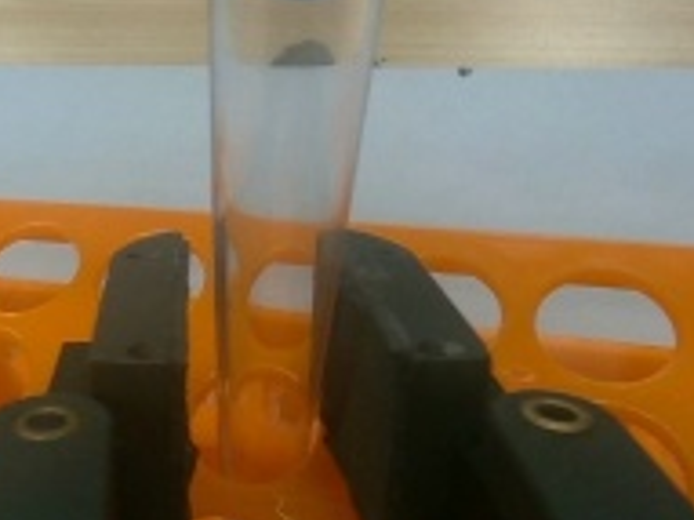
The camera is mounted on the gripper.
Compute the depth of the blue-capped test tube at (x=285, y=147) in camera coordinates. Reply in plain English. The blue-capped test tube at (x=285, y=147) lies at roughly 0.06 metres from the camera.
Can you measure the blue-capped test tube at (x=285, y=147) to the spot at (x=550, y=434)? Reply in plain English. The spot at (x=550, y=434) lies at a distance from the blue-capped test tube at (x=285, y=147) of about 0.03 metres.
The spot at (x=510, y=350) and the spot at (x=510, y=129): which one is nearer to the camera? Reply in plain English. From the camera's viewpoint, the closer of the spot at (x=510, y=350) and the spot at (x=510, y=129) is the spot at (x=510, y=350).
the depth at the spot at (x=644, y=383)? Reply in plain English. From the viewpoint of this photo, the spot at (x=644, y=383) is 0.11 metres away.
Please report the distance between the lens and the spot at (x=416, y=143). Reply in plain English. The photo places the spot at (x=416, y=143) at a depth of 0.22 metres.
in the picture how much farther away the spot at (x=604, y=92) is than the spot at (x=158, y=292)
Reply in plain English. Along the viewing axis, the spot at (x=604, y=92) lies beyond the spot at (x=158, y=292) by 0.14 metres.
